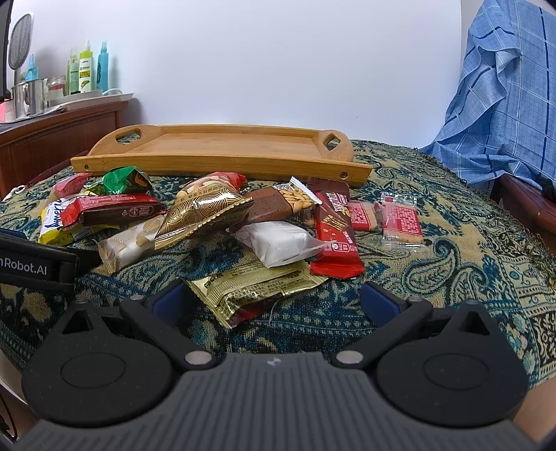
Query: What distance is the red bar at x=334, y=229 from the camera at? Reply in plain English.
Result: The depth of the red bar at x=334, y=229 is 177 millimeters.
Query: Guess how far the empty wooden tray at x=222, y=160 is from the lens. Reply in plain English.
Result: Relative to the camera, the empty wooden tray at x=222, y=160 sits at a depth of 267 millimeters.
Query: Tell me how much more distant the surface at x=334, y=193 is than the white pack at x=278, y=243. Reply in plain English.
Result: Along the optical axis, the surface at x=334, y=193 lies beyond the white pack at x=278, y=243 by 59 millimeters.
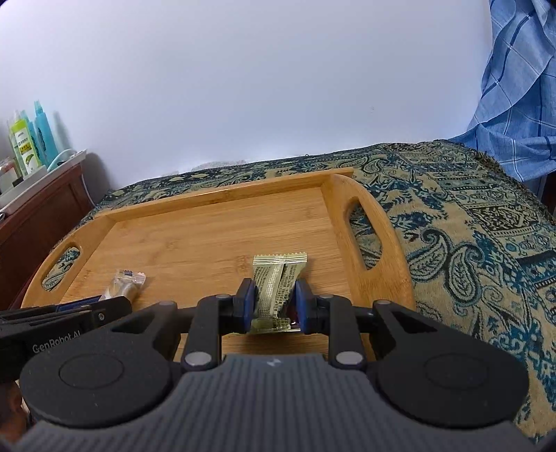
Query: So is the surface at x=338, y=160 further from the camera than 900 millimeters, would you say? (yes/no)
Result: No.
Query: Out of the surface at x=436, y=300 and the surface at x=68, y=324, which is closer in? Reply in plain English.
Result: Between the surface at x=68, y=324 and the surface at x=436, y=300, the nearer to the camera turns out to be the surface at x=68, y=324.
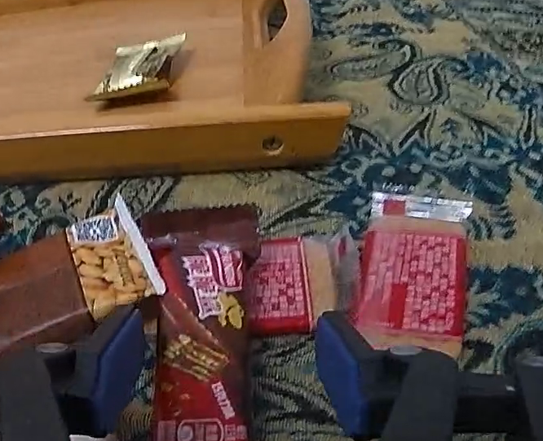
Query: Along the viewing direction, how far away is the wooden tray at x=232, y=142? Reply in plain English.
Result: Along the camera's viewing axis, the wooden tray at x=232, y=142 is 244 millimeters out.
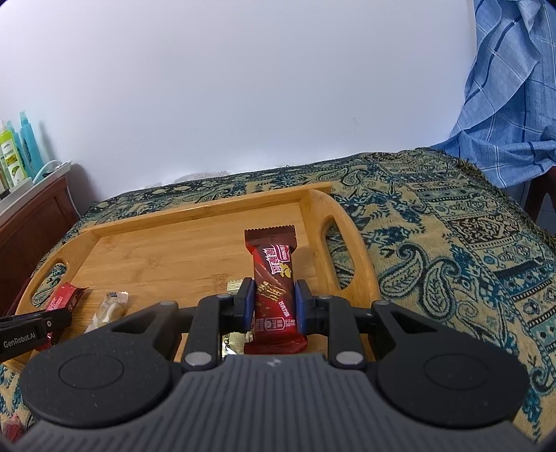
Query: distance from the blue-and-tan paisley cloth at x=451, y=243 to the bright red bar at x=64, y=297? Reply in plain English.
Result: The bright red bar at x=64, y=297 lies at a distance from the blue-and-tan paisley cloth at x=451, y=243 of about 409 millimeters.
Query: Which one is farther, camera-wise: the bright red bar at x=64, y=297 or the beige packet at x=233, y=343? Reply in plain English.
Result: Out of the bright red bar at x=64, y=297 and the beige packet at x=233, y=343, the one further from the camera is the bright red bar.
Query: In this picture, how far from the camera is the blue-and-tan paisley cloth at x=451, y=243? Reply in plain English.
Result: Relative to the camera, the blue-and-tan paisley cloth at x=451, y=243 sits at a depth of 218 millimeters.
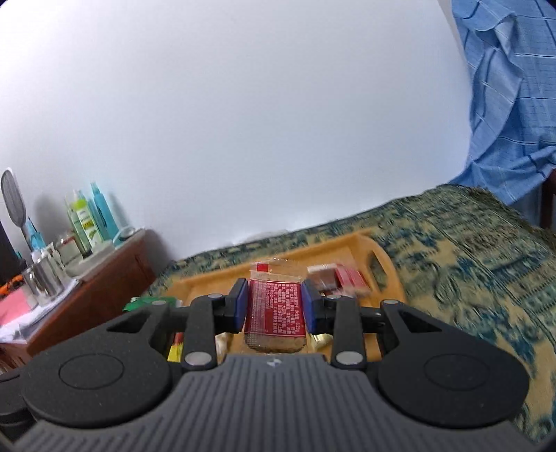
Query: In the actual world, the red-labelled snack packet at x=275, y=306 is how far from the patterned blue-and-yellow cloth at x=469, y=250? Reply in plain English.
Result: Measured point to point, the red-labelled snack packet at x=275, y=306 and the patterned blue-and-yellow cloth at x=469, y=250 are 321 millimeters apart.
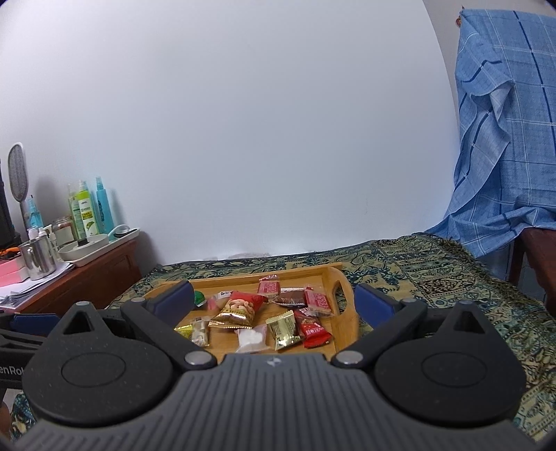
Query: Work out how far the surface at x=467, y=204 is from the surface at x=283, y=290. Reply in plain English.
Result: Measured point to point, the surface at x=467, y=204 and the surface at x=283, y=290 are 562 millimeters apart.
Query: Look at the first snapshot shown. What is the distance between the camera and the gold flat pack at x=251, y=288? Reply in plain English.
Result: Relative to the camera, the gold flat pack at x=251, y=288 sits at a depth of 139 millimeters.
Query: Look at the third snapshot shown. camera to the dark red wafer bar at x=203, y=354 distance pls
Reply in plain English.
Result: The picture puts the dark red wafer bar at x=203, y=354 at a depth of 164 millimeters.
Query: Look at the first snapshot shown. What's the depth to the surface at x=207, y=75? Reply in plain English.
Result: The range from the camera to the surface at x=207, y=75 is 660 millimeters.
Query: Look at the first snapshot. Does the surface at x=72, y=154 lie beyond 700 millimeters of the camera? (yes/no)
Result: No.
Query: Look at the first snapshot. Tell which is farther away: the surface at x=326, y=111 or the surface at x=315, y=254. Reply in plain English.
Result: Of the pair the surface at x=326, y=111 and the surface at x=315, y=254, the one farther out is the surface at x=326, y=111.
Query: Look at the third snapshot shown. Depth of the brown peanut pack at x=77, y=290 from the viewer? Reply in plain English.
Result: Along the camera's viewing axis, the brown peanut pack at x=77, y=290 is 179 millimeters out.
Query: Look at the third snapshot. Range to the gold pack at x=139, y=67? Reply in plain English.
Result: The gold pack at x=139, y=67 sits 300 millimeters from the camera.
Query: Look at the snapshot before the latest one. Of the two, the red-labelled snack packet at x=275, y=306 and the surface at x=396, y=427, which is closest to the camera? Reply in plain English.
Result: Between the red-labelled snack packet at x=275, y=306 and the surface at x=396, y=427, the lens is nearest to the surface at x=396, y=427.
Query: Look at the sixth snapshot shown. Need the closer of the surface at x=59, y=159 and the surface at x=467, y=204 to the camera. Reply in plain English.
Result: Checking the surface at x=59, y=159 against the surface at x=467, y=204, the one with less depth is the surface at x=467, y=204.
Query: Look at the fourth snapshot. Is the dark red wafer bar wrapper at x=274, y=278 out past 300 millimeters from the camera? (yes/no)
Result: No.
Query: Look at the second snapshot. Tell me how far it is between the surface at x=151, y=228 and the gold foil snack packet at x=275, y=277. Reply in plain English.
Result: The direct distance between the surface at x=151, y=228 and the gold foil snack packet at x=275, y=277 works out to 222 millimeters.
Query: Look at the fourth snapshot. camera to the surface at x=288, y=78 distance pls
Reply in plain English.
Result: The distance between the lens and the surface at x=288, y=78 is 453 millimeters.
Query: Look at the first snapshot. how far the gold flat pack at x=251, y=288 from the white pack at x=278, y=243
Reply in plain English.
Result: The straight-line distance between the gold flat pack at x=251, y=288 and the white pack at x=278, y=243 is 30 millimeters.
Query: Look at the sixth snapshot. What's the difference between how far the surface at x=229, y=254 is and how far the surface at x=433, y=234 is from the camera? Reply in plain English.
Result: With the surface at x=433, y=234 set to zero depth, the surface at x=229, y=254 sits at 163 millimeters.
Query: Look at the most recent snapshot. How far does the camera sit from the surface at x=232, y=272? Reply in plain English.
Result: From where the picture was taken, the surface at x=232, y=272 is about 594 millimeters away.
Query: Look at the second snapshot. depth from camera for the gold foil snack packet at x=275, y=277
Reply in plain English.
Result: The camera depth at the gold foil snack packet at x=275, y=277 is 143 millimeters.
